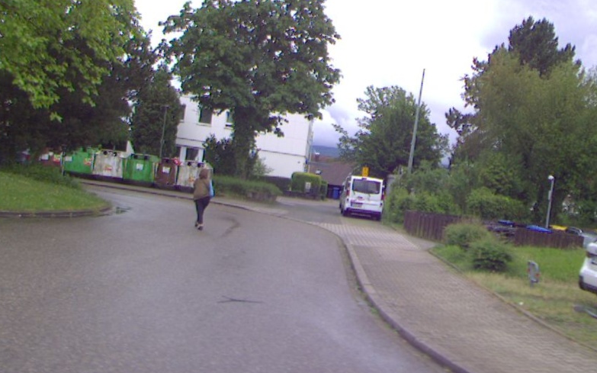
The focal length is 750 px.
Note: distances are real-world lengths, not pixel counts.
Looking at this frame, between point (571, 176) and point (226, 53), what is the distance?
62.3 ft

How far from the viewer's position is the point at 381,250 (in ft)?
65.8

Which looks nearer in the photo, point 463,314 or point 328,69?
point 463,314

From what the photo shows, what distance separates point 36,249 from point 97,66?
556 inches

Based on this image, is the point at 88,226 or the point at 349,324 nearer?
the point at 349,324

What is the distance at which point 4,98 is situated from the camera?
79.9 ft

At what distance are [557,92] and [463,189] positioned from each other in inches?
267

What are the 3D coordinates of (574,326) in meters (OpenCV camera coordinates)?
(3.85, 1.87, 10.19)

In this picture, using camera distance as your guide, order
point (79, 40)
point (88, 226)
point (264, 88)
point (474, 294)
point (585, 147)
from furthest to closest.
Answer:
1. point (264, 88)
2. point (585, 147)
3. point (79, 40)
4. point (88, 226)
5. point (474, 294)

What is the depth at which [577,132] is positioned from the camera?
38037 millimetres

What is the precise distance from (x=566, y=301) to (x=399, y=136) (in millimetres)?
59421

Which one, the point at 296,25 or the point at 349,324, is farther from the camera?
the point at 296,25

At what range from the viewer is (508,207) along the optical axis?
121 ft

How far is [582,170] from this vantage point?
38051mm

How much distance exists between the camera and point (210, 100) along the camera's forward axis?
40435 mm

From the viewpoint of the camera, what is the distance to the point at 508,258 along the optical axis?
15.1 m

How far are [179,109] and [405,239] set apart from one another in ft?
121

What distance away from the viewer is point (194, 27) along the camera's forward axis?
4223cm

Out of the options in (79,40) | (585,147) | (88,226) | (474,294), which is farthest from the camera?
(585,147)

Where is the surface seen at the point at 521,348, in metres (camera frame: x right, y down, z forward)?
(2.50, 1.74, 8.22)

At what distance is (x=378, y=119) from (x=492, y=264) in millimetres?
58921

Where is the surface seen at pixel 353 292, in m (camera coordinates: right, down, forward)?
(0.88, 1.62, 11.91)

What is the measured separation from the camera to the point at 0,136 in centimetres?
2528
